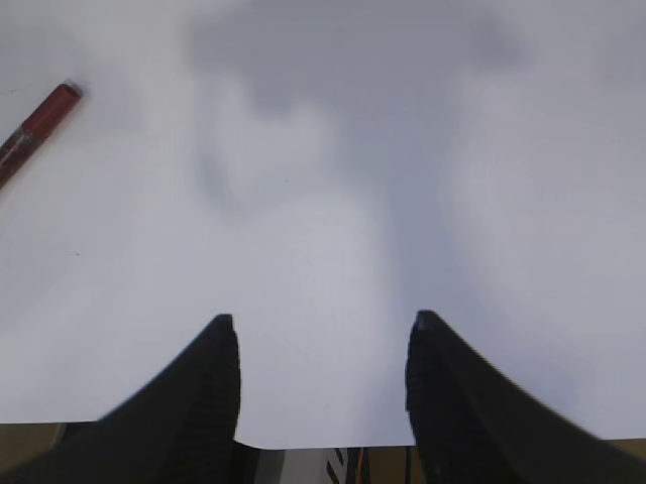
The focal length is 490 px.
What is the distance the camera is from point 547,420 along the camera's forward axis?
2.90 inches

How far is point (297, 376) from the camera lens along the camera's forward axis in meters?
0.314

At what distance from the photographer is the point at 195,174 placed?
0.286 metres

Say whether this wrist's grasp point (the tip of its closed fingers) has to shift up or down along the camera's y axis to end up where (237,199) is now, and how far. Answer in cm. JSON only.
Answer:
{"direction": "up", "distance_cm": 3.9}

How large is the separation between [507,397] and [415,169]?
0.210 m

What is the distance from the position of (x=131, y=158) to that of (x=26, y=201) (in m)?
0.069

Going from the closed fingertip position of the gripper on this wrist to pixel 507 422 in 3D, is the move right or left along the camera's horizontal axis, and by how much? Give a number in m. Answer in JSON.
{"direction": "right", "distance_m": 0.028}

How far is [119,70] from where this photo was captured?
27.4 centimetres

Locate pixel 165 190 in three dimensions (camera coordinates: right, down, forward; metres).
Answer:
(-0.093, -0.019, 0.289)

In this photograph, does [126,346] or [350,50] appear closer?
[350,50]

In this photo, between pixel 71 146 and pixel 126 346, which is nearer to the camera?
pixel 71 146

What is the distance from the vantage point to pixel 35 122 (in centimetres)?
27.2

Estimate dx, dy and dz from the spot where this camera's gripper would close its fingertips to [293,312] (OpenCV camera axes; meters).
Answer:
(-0.019, 0.030, 0.183)

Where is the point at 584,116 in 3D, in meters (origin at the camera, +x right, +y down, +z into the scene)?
(0.141, -0.058, 0.272)

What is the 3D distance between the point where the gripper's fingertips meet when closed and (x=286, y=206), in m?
0.172

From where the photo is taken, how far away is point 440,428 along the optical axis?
9.4 centimetres

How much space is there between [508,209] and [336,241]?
0.100 meters

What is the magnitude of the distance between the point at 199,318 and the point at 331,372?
8.9cm

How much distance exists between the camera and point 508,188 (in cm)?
28.2

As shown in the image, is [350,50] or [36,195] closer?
[350,50]

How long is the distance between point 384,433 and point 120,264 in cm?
19.7

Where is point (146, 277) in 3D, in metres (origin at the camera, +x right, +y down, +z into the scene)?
(-0.108, 0.034, 0.301)

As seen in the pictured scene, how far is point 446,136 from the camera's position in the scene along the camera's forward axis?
0.907 ft

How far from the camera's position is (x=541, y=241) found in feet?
0.947

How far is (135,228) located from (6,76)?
0.108m
